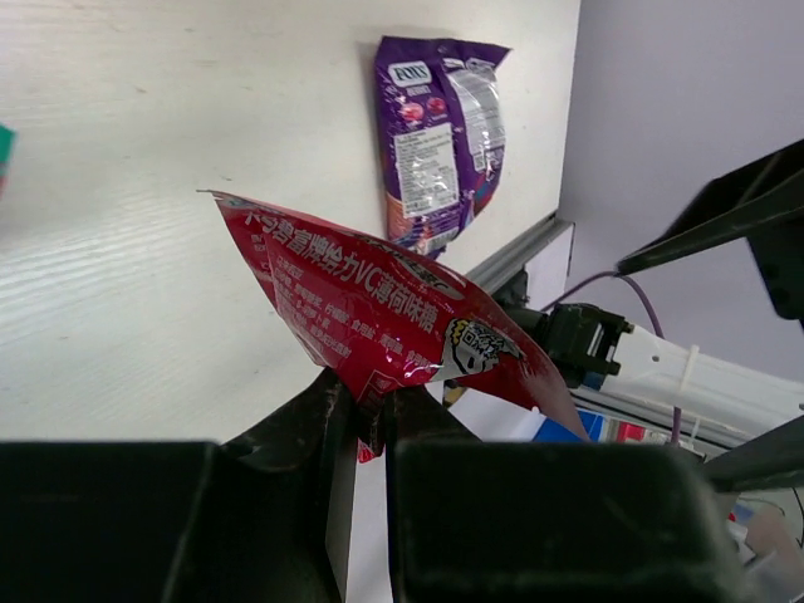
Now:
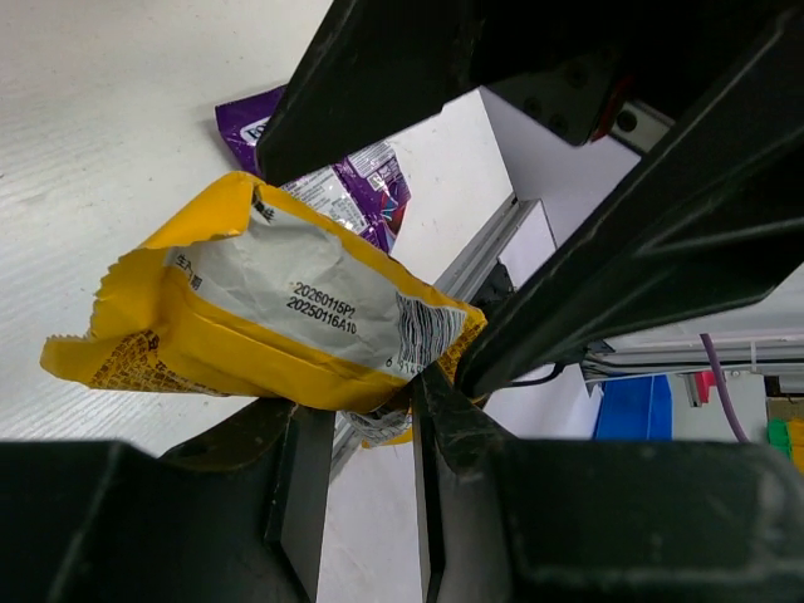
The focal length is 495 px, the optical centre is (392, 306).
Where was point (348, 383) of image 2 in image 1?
moved
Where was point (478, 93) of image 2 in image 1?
[568, 104]
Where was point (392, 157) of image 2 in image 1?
[501, 146]
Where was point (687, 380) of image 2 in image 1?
[613, 426]
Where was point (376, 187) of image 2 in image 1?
[478, 168]
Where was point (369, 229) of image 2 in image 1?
[460, 204]
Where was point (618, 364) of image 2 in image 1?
[579, 396]
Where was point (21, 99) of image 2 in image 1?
out of view
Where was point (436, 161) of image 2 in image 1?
[515, 156]
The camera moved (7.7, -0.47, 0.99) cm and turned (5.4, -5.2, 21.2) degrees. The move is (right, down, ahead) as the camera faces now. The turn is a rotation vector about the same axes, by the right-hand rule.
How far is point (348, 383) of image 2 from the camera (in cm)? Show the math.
Match in image 1: it moved, so can't triangulate
Estimated depth ≈ 10.3 cm
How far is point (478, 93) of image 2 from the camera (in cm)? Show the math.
Match in image 1: (568, 104)
Lens distortion: small
Without the rotation = (568, 104) rotated by (-5.4, 5.2, -21.2) degrees = (534, 94)
Disparity in x = 534 − 478 = 56 px
Pixels from centre = 534 − 392 = 142 px
Depth = (focal length × move right − pixels from centre × move ahead) ÷ disparity = (495 × 7.7 − 142 × 0.99) ÷ 56 = (3811.5 − 140.58) ÷ 56 = 3670.92 ÷ 56 = 65.6 cm
